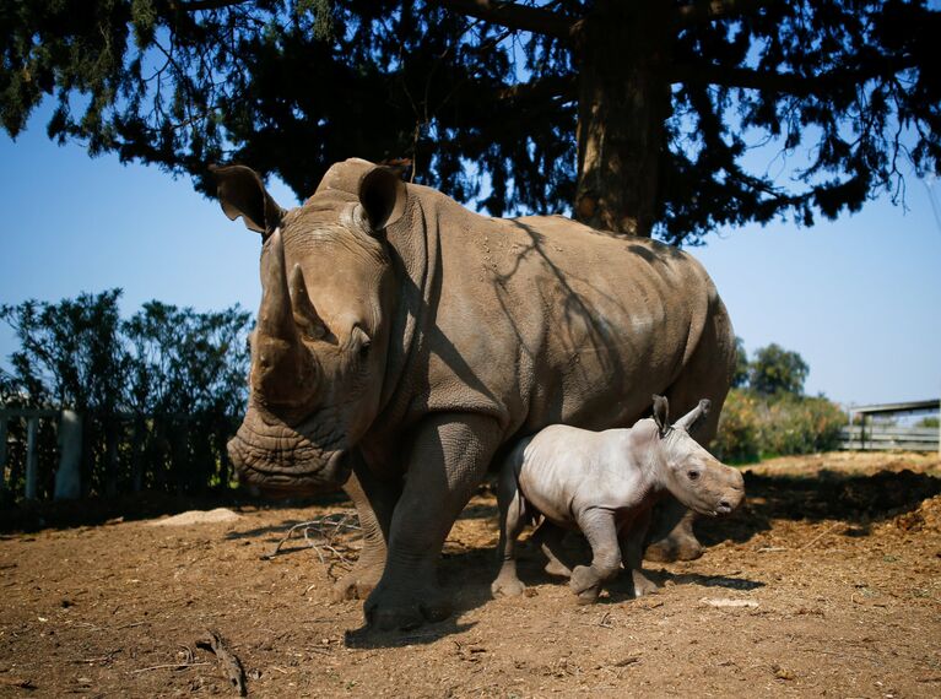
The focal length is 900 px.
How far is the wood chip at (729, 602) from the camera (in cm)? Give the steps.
Opposite edges: (698, 602), (759, 604)
Real span ≈ 31.4 cm
Apparent span = √((759 − 698)² + (604 − 602)²) = 61 px
Depth = focal length × real span / apparent span = 900 × 31.4 / 61 = 463.3 cm
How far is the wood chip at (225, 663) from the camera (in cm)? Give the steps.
Opposite edges: (200, 639), (247, 695)
Real span ≈ 31.3 cm
Apparent span = √((247 − 200)² + (695 − 639)²) = 73 px
Depth = focal length × real span / apparent span = 900 × 31.3 / 73 = 385.9 cm
